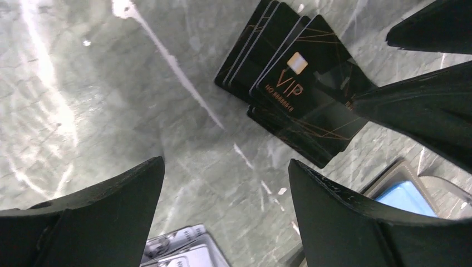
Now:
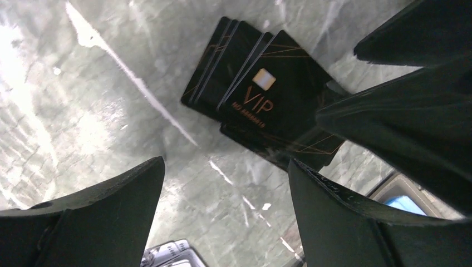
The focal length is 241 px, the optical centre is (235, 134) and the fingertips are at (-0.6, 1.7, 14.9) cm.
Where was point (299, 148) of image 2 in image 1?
[321, 133]
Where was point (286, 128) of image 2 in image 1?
[312, 113]
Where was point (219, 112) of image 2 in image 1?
[251, 94]
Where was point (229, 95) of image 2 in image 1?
[262, 77]
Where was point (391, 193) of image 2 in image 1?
[395, 179]
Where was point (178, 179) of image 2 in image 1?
[201, 162]
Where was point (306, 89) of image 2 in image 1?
[334, 75]
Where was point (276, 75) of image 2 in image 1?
[309, 60]
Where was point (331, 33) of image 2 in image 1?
[358, 22]
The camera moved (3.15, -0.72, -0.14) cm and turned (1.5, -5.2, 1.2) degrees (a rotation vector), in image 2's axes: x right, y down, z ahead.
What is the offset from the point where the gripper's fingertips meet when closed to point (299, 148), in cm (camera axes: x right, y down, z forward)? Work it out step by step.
Match in image 1: (321, 133)
Lens distortion: small
With the camera's turn undone = (321, 133) rotated by (-1.5, 5.2, -1.2) degrees = (347, 137)
Disparity in x = 347 - 299 = 48 px
Pixels from centre = 347 - 235 = 112 px
Depth = (focal length × move right - pixels from centre × move ahead) / disparity = (241 × 3.15 - 112 × (-0.14)) / 48 = (759.15 - (-15.68)) / 48 = 774.83 / 48 = 16.1 cm
Right of the camera = (x - centre x) × depth / focal length = (299 - 235) × 16.1 / 241 = 4.3 cm
Down from the camera = (y - centre y) × depth / focal length = (148 - 134) × 16.1 / 241 = 0.9 cm
From the fingertips = (right, down, depth) - fingertips = (4.3, 0.9, 16.1) - (-0.6, 1.7, 14.9) = (4.9, -0.8, 1.2) cm
Would the fingertips close on that exact spot? maybe
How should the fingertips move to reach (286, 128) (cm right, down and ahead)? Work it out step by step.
Match in image 1: (312, 113)
Lens distortion: small
With the camera's turn undone = (312, 113) rotated by (-1.5, 5.2, -1.2) degrees = (336, 117)
Disparity in x = 336 - 286 = 50 px
Pixels from centre = 336 - 235 = 101 px
Depth = (focal length × move right - pixels from centre × move ahead) / disparity = (241 × 3.15 - 101 × (-0.14)) / 50 = (759.15 - (-14.14)) / 50 = 773.29 / 50 = 15.5 cm
Right of the camera = (x - centre x) × depth / focal length = (286 - 235) × 15.5 / 241 = 3.3 cm
Down from the camera = (y - centre y) × depth / focal length = (128 - 134) × 15.5 / 241 = -0.4 cm
From the fingertips = (right, down, depth) - fingertips = (3.3, -0.4, 15.5) - (-0.6, 1.7, 14.9) = (3.9, -2.1, 0.6) cm
Would the fingertips close on that exact spot? no
